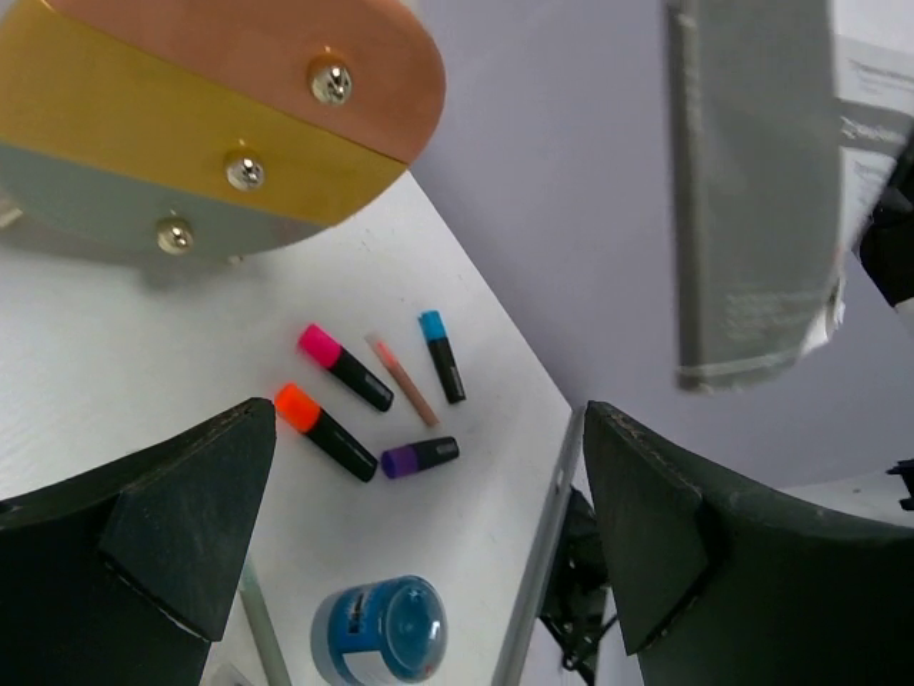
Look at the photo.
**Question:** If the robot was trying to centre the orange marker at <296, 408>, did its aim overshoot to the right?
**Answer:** yes

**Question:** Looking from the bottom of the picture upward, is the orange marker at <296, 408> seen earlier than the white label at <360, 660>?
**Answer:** no

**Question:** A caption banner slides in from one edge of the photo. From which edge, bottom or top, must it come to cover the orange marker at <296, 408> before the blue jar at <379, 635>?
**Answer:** top

